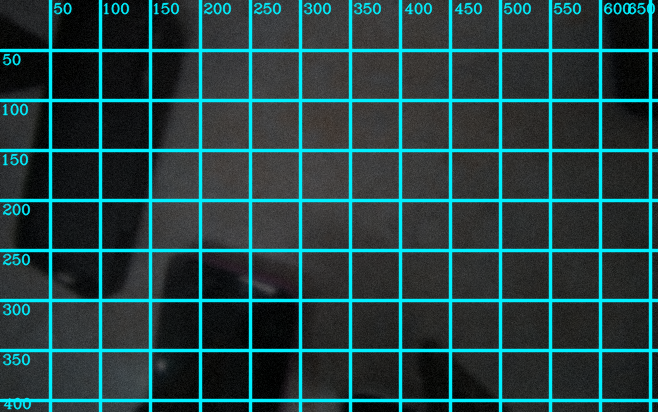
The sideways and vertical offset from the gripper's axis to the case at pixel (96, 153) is 12 centimetres to the left and 6 centimetres up.
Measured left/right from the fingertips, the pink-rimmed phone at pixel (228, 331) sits 4 centimetres to the left.
